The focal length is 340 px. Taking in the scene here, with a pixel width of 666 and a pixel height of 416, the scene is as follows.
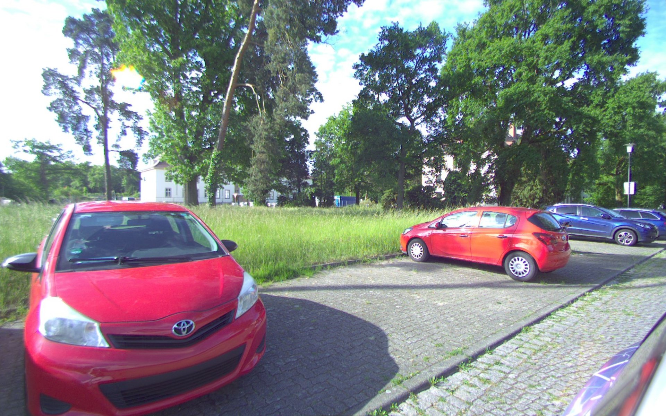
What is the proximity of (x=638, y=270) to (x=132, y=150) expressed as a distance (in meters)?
42.2

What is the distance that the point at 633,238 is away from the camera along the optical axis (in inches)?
533

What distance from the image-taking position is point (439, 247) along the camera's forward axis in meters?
8.52

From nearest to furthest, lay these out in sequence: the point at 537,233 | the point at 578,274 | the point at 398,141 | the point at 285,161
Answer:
the point at 537,233 < the point at 578,274 < the point at 398,141 < the point at 285,161

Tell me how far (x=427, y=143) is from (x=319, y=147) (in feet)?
85.7

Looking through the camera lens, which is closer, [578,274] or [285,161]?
[578,274]

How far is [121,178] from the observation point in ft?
123

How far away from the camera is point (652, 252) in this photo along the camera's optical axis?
37.2ft

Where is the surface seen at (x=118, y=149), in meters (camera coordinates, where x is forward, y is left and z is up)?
(39.44, 24.12, 5.97)

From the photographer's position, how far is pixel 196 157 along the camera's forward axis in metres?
29.0

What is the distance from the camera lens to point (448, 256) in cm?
841

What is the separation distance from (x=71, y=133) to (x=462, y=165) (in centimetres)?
4126

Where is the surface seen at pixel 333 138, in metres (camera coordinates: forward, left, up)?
(49.82, -0.69, 9.16)

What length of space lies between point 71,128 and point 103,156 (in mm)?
4785

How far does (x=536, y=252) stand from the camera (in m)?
6.84

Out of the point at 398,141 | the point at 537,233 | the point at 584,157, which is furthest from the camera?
the point at 584,157

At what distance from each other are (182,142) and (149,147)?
17.7 feet

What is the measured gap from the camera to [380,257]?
29.6 feet

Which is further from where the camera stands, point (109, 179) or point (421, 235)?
point (109, 179)

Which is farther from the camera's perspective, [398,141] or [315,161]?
[315,161]

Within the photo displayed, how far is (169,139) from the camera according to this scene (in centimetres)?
2691

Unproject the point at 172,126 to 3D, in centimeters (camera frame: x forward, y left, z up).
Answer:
(2631, 1192, 572)

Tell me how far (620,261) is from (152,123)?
32.2 meters
